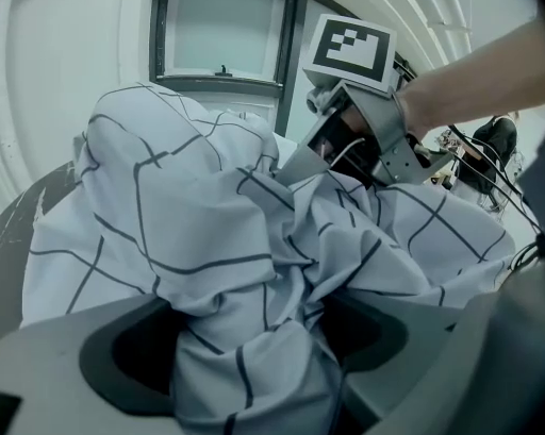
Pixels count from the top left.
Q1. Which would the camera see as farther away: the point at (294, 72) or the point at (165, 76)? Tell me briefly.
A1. the point at (294, 72)

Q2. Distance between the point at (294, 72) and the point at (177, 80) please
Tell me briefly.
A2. ~78.4 cm

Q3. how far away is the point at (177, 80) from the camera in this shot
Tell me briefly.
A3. 64.8 cm, roughly.

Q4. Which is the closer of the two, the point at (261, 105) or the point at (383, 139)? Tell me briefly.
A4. The point at (383, 139) is nearer.

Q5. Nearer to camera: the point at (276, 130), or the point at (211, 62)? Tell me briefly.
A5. The point at (211, 62) sits closer.

